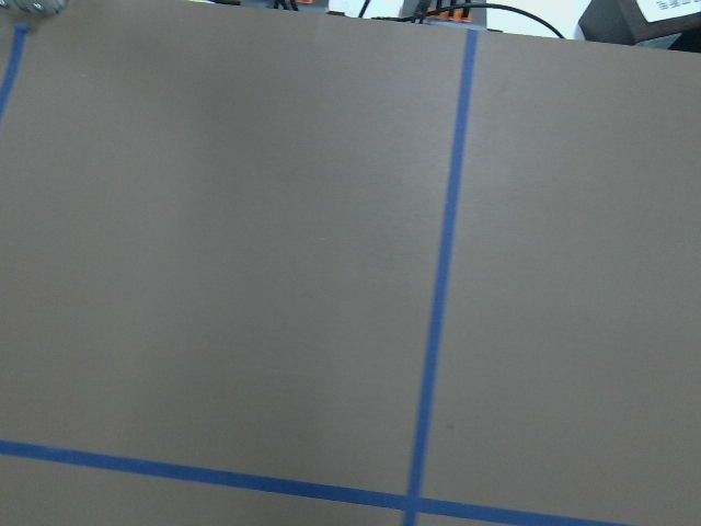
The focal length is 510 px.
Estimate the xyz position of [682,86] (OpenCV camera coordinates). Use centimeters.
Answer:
(29.1, -15.3, 44.0)

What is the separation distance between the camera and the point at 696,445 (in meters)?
0.38

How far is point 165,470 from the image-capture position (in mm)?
368

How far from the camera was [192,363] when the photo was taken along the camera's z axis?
1.264 ft

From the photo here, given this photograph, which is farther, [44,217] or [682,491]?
[44,217]

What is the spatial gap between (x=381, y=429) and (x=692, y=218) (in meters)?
0.31

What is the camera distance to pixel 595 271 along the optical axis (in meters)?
0.40

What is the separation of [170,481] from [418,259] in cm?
24.9

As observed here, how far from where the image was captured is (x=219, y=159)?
42.3cm

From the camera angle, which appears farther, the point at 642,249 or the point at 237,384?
the point at 642,249

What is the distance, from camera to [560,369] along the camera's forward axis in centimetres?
38.7

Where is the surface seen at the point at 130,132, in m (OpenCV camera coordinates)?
(-0.186, -0.109, 0.428)

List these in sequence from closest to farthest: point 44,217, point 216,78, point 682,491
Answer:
point 682,491, point 44,217, point 216,78

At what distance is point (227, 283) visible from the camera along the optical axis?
0.40 metres

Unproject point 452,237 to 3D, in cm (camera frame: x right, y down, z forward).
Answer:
(8.3, -1.9, 41.0)

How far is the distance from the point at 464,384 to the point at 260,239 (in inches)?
7.72

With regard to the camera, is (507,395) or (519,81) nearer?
(507,395)

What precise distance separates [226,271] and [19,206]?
18.1 cm

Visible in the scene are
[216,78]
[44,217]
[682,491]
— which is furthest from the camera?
[216,78]

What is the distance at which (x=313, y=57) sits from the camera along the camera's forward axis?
0.45 metres

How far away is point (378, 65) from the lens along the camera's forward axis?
1.455 feet

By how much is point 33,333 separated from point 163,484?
0.506 feet

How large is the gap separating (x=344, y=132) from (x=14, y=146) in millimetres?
278
